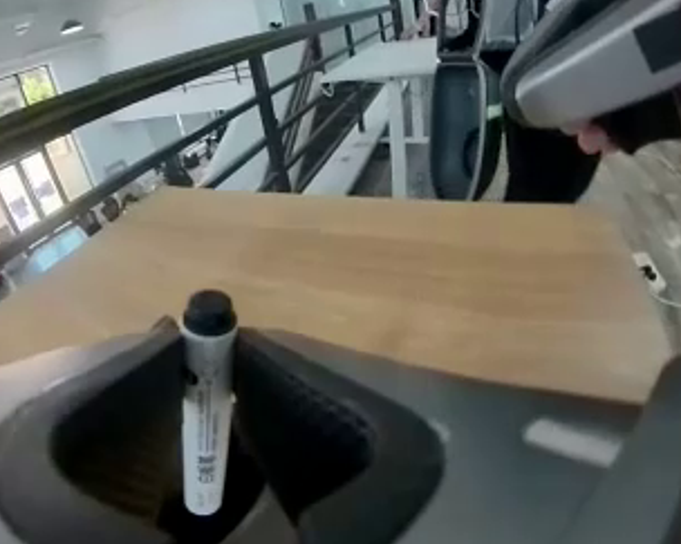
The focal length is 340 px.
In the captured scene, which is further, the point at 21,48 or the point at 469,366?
the point at 21,48

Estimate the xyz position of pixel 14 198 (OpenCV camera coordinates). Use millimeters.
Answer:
(-6094, -1061, 4390)

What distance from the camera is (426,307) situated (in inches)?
14.78

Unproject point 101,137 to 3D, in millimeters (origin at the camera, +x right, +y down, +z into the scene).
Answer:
(-4985, -2720, 5566)

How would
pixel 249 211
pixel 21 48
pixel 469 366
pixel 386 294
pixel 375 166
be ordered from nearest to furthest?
pixel 469 366
pixel 386 294
pixel 249 211
pixel 375 166
pixel 21 48

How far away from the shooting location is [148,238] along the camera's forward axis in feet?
1.669

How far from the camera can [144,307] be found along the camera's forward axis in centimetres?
37.8

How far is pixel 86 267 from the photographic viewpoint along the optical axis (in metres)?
0.448

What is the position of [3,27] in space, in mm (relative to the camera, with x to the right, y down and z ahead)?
(-5380, -3864, 2705)

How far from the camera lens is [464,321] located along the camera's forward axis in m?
0.359

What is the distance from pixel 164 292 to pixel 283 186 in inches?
44.51

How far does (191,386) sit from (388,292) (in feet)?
1.010

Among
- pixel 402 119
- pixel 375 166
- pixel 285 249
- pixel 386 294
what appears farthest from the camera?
pixel 375 166

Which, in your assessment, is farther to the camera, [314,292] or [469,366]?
[314,292]

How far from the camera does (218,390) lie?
4.30 inches

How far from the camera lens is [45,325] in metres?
0.346

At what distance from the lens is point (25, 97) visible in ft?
12.342

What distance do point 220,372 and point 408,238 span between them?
392 mm

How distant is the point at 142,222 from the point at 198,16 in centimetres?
577.9

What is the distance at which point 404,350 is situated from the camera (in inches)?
13.22

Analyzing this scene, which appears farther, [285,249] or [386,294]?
[285,249]

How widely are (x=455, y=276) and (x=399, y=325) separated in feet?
0.322

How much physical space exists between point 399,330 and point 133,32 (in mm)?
6927
